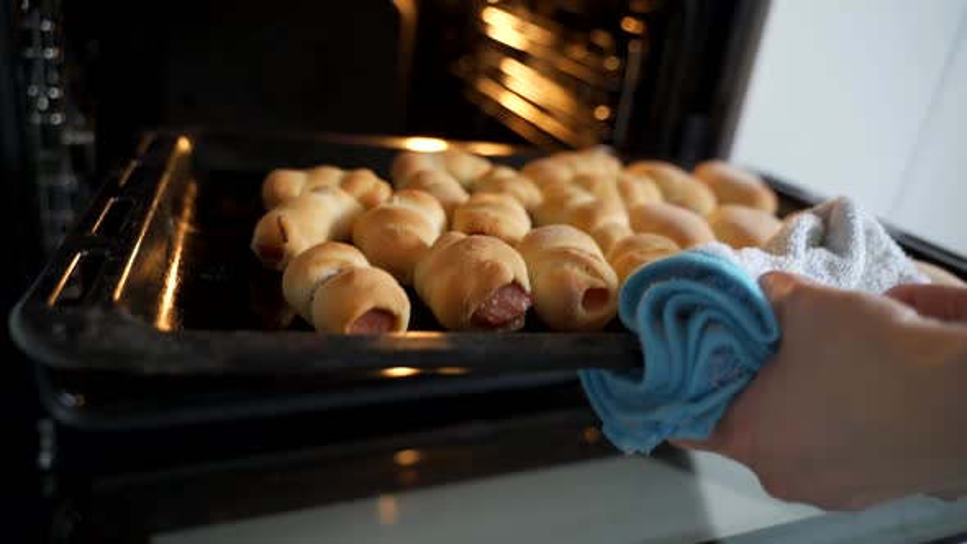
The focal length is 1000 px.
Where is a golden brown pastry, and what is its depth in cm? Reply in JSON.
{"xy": [323, 177], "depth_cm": 81.0}
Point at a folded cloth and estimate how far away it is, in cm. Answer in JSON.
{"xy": [726, 320], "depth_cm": 53.8}
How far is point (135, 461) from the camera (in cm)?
64.4
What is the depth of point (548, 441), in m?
0.768
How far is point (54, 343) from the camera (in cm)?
50.5
